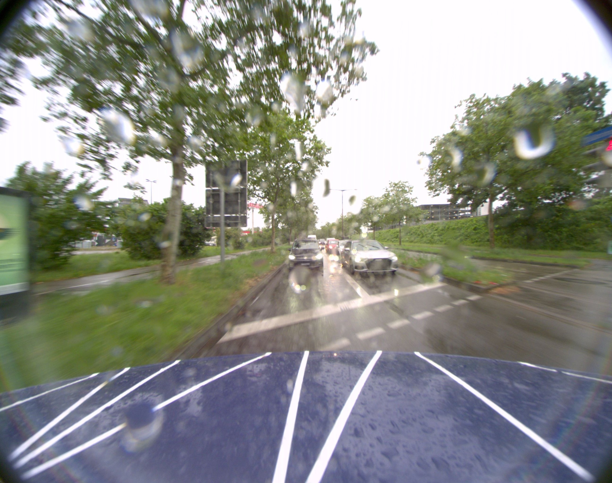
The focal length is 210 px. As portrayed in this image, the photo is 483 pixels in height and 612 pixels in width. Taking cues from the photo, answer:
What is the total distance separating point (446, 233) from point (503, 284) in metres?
44.9

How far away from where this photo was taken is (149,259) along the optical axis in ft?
48.1

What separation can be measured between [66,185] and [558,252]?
118 feet

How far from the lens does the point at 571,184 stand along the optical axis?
558 inches

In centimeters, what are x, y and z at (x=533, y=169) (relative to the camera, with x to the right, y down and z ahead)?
(1697, -559, 1608)

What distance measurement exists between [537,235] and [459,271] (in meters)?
27.0

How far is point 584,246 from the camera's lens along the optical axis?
2008 cm

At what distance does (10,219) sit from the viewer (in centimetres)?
378

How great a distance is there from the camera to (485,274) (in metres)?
7.59

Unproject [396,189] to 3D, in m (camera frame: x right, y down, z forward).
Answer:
(14.73, -8.91, 35.30)

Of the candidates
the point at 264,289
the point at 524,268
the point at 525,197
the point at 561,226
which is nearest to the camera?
the point at 264,289

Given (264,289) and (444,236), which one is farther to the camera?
(444,236)

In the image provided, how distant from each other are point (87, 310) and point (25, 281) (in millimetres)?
1296

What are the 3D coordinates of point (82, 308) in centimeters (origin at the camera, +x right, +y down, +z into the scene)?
(-451, 130, 431)

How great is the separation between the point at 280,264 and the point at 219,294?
24.3 ft

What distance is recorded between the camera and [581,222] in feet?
67.8

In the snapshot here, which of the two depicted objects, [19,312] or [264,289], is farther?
[264,289]

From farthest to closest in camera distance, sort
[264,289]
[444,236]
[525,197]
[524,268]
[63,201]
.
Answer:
1. [444,236]
2. [525,197]
3. [524,268]
4. [63,201]
5. [264,289]

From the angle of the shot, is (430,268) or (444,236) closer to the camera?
(430,268)

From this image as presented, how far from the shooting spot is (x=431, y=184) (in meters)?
21.0

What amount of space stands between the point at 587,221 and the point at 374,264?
101 feet

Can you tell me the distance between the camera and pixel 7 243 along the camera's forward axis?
375 cm

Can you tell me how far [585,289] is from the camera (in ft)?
22.6
